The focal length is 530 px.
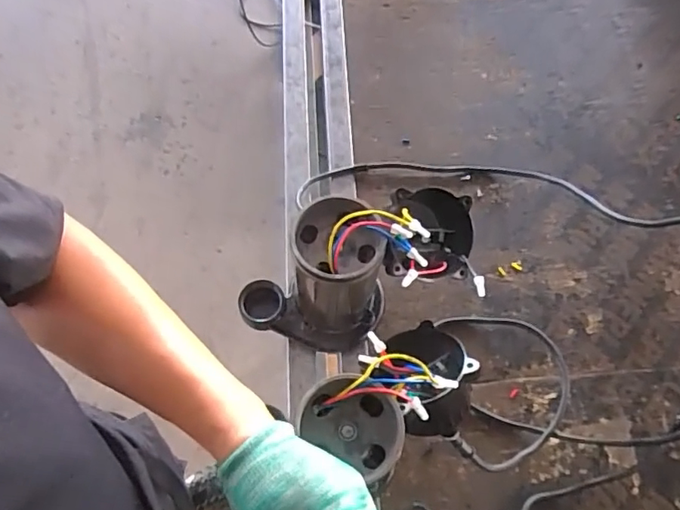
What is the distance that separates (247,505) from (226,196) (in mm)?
1335

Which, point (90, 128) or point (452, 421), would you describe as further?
point (90, 128)

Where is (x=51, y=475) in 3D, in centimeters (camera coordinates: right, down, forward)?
(-15.3, 11.7, 26.8)

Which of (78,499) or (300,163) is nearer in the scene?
(78,499)

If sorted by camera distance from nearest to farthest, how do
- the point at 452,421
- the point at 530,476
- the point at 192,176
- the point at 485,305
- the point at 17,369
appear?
1. the point at 17,369
2. the point at 452,421
3. the point at 530,476
4. the point at 485,305
5. the point at 192,176

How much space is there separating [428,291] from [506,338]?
0.368ft

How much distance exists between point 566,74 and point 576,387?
0.481 metres

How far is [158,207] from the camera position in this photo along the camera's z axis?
1654 mm

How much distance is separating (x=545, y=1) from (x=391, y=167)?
1.332 feet

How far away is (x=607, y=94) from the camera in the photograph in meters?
0.828

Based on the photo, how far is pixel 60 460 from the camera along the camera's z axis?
27.5 cm

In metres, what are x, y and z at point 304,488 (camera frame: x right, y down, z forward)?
(-0.023, 0.150, 0.331)

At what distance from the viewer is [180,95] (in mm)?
1883

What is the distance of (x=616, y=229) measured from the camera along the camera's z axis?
732 mm

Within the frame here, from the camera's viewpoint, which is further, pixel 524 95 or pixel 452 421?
pixel 524 95

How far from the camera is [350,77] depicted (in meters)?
0.832

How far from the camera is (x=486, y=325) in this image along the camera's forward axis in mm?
666

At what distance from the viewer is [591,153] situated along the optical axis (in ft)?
2.550

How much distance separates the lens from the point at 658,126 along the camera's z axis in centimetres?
81.0

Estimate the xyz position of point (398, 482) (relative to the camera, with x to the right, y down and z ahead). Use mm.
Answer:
(65, 253, 578)

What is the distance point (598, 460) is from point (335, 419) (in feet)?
1.151

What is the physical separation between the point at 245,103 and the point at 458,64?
1147mm

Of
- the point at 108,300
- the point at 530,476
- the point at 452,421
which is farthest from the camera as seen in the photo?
the point at 530,476
